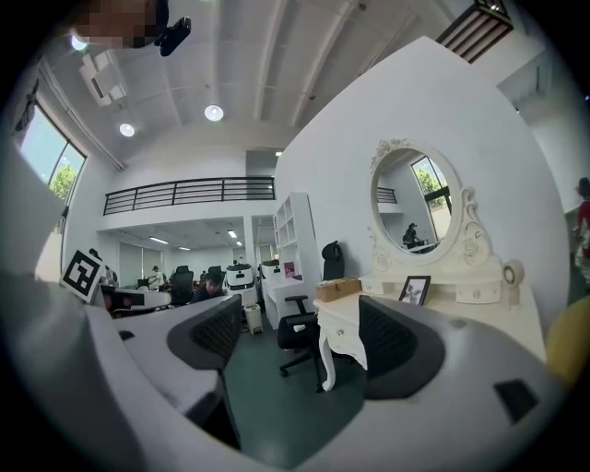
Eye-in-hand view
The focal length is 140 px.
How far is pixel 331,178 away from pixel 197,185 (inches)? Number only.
163.1
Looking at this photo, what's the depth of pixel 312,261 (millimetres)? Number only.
1697
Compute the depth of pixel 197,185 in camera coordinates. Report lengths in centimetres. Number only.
360.8
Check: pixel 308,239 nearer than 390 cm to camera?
Yes
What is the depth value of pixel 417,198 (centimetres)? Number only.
58.1
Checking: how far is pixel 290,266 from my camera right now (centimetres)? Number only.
233.1
